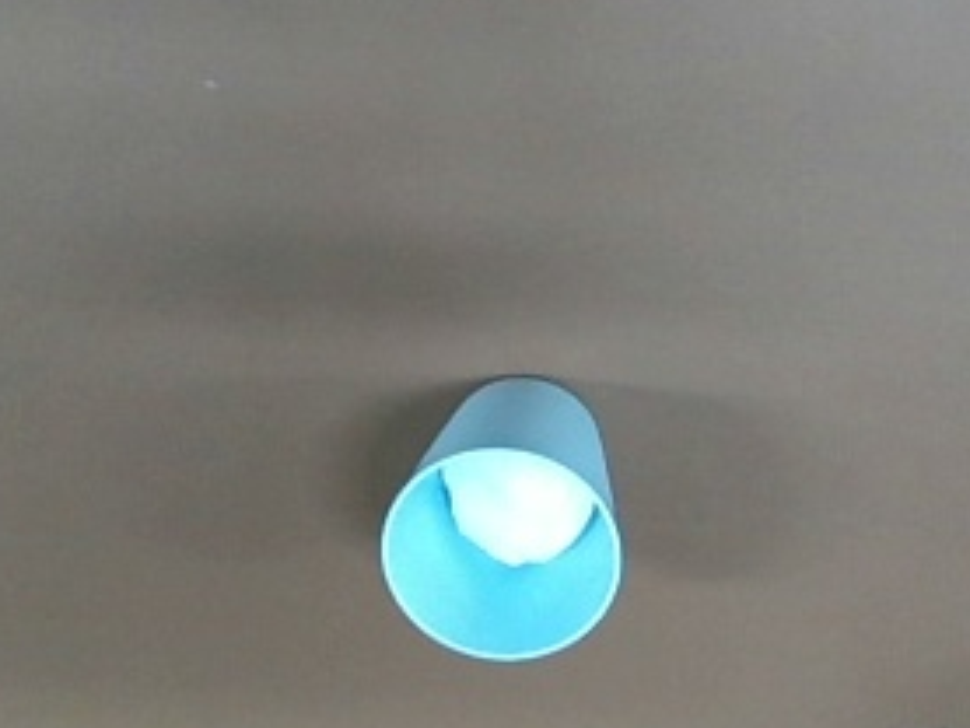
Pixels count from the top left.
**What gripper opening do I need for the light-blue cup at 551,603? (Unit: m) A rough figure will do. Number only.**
0.08

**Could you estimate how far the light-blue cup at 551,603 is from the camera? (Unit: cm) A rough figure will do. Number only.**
46

